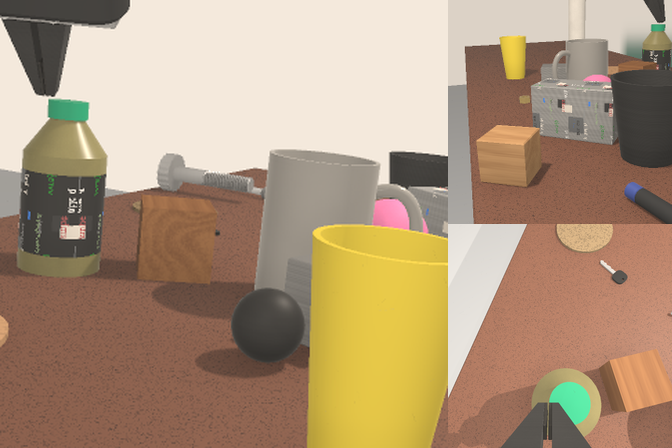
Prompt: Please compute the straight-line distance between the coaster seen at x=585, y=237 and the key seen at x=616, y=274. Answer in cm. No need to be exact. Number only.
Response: 9

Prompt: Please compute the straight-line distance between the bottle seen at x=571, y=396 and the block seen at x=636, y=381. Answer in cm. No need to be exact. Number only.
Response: 11

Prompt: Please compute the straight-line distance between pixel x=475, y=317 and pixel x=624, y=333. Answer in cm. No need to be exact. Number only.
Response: 108

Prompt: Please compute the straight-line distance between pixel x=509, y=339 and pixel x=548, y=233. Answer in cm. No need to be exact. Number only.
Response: 20

